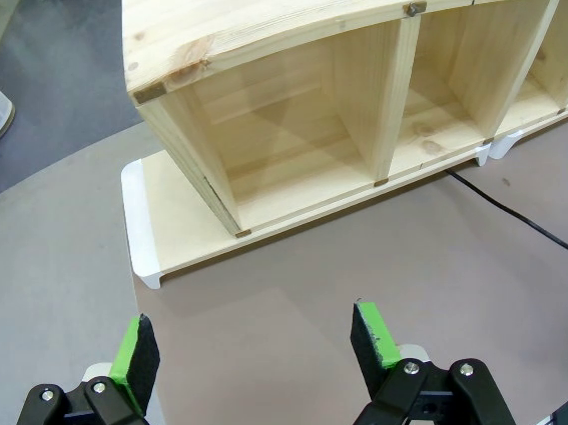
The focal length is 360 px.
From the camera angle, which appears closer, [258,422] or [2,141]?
[258,422]

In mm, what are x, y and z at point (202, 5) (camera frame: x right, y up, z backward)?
(-62, 161, -246)

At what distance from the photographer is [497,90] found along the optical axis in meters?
0.394

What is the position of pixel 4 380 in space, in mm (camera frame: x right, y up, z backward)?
(-871, -533, -805)

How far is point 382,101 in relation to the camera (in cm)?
34.4

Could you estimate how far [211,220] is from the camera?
1.591 ft

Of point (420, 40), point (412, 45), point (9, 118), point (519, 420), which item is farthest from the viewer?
point (9, 118)

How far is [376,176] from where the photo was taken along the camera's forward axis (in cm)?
45.0

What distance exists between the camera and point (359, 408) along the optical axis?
413mm

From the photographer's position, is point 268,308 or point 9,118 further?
point 9,118

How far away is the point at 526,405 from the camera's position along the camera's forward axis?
37.0cm

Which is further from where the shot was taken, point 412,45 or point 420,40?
point 420,40

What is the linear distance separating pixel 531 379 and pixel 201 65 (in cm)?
54.4

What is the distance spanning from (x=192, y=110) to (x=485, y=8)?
37.3cm

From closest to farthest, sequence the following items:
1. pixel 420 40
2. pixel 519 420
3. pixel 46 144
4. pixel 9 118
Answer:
pixel 519 420, pixel 420 40, pixel 46 144, pixel 9 118

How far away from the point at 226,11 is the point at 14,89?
222.4 centimetres

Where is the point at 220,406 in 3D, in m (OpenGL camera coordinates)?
(-0.082, -0.260, -0.433)

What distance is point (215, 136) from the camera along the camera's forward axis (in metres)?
0.516

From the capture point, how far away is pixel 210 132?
1.683ft

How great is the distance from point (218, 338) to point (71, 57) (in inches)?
77.00

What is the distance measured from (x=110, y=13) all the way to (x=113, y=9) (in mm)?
45

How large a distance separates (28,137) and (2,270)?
0.832 metres

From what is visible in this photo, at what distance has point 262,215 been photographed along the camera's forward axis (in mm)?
462
